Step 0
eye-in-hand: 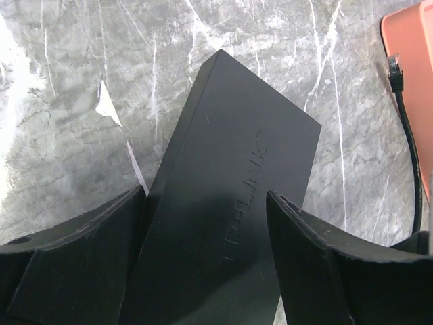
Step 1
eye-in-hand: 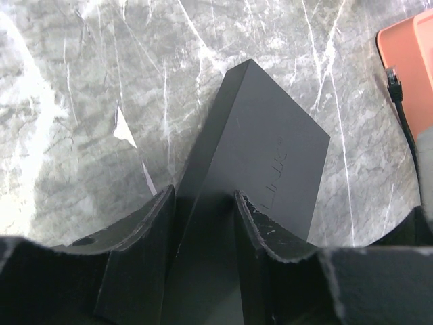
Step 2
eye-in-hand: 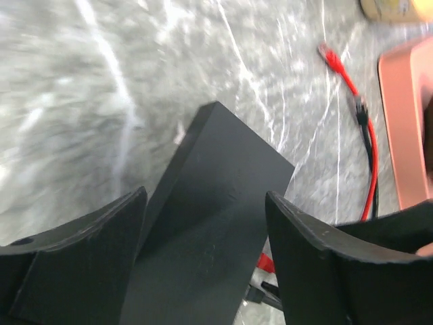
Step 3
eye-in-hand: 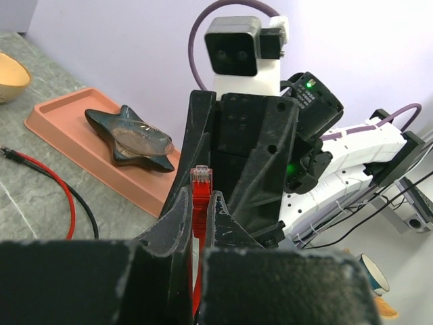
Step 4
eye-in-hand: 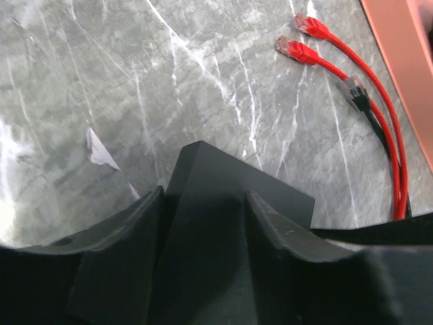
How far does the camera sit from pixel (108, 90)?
The z-distance from the camera to pixel (108, 90) is 15 centimeters.
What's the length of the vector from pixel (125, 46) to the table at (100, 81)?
distance from pixel (125, 46) to the table at (100, 81) is roughly 3 centimeters
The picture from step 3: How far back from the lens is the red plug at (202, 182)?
The z-distance from the camera to the red plug at (202, 182) is 14 centimeters.
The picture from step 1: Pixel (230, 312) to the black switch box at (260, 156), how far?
The straight-line distance between pixel (230, 312) and the black switch box at (260, 156) is 9 centimeters.
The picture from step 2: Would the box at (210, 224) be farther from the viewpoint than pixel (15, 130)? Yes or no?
Yes
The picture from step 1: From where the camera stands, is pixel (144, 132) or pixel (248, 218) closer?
Of pixel (144, 132) and pixel (248, 218), the lower depth value goes to pixel (248, 218).
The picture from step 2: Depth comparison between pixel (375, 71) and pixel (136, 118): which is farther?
Between pixel (375, 71) and pixel (136, 118), the more distant from the lens is pixel (375, 71).
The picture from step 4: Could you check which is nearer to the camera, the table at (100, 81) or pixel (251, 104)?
Weighing the table at (100, 81) against pixel (251, 104) for camera distance, the nearer is the table at (100, 81).
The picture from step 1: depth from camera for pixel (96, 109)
Measured from the camera, pixel (96, 109) is 15 centimeters away.
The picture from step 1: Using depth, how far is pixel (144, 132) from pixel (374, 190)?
The actual distance between pixel (144, 132) and pixel (374, 190) is close to 25 centimeters.
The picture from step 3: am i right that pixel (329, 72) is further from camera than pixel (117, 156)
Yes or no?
Yes
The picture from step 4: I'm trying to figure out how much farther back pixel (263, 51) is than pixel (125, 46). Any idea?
Subtracting the depth of pixel (125, 46) from that of pixel (263, 51) gives 6 centimeters.
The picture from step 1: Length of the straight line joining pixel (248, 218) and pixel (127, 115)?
The straight-line distance between pixel (248, 218) and pixel (127, 115) is 10 centimeters.
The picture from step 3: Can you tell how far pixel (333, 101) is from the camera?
From where the picture was taken, pixel (333, 101) is about 27 centimeters away.
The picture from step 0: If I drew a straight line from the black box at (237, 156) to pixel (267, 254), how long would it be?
Taking depth into account, the black box at (237, 156) and pixel (267, 254) are 7 centimeters apart.
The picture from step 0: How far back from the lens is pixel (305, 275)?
Pixel (305, 275) has a depth from the camera of 9 centimeters.
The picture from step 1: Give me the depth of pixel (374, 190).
The estimated depth of pixel (374, 190) from the camera is 28 centimeters.
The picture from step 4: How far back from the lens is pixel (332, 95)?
Pixel (332, 95) sits 25 centimeters from the camera.
